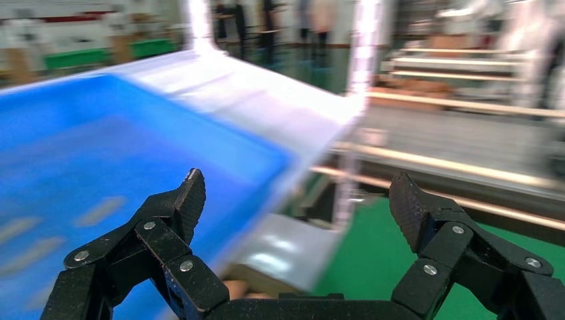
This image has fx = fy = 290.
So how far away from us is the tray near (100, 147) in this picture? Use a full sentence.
The depth at the tray near (100, 147) is 41.7 cm.
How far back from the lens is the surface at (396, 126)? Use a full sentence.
The distance between the lens and the surface at (396, 126) is 118.6 cm.
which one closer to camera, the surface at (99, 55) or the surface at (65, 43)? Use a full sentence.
Depth-wise, of the surface at (99, 55) and the surface at (65, 43), the nearer is the surface at (99, 55).
